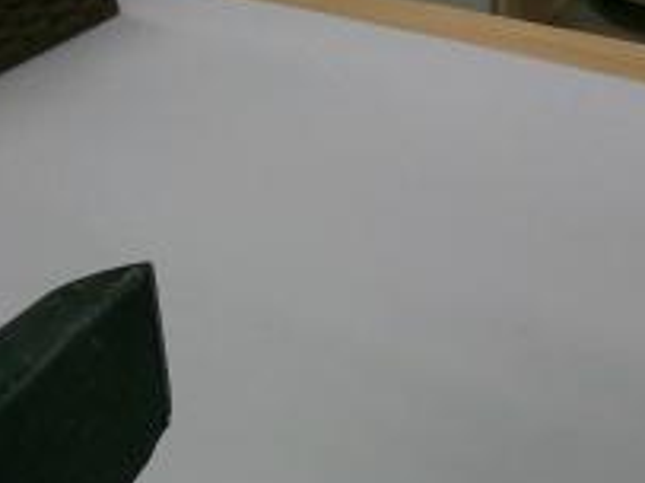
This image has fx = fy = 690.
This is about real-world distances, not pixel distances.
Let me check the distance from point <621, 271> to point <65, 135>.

They're about 32.4cm apart.

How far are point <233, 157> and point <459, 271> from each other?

Best guess: 15.4cm.

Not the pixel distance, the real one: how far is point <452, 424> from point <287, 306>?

It's about 9.2cm.

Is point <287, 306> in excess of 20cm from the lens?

Yep.

